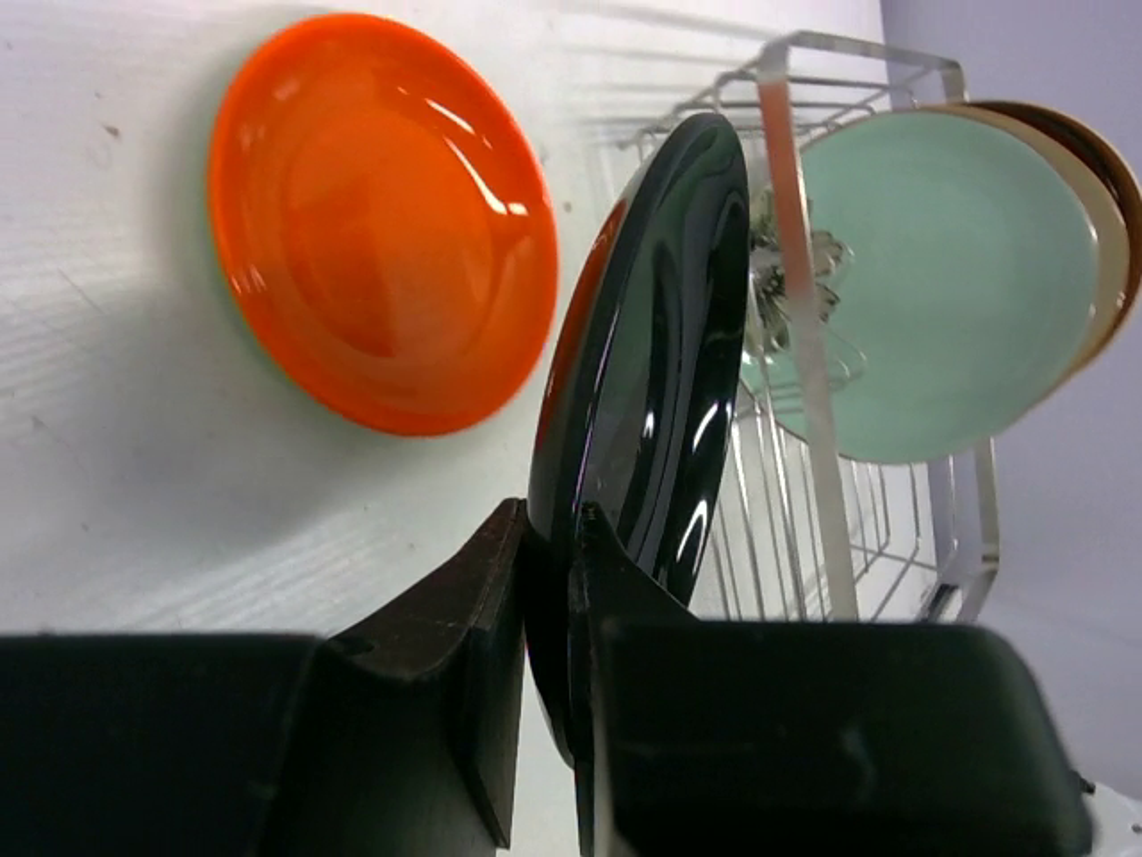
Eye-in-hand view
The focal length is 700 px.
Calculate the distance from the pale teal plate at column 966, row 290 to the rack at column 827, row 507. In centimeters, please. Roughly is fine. It comes to 16 cm.
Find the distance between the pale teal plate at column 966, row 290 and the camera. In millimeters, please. About 384 mm from the camera.
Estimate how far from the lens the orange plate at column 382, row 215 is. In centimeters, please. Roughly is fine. It's about 26 cm away.
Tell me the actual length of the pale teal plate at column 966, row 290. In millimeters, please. close to 178 mm
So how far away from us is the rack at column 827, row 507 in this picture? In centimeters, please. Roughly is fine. I'd say 33 cm.
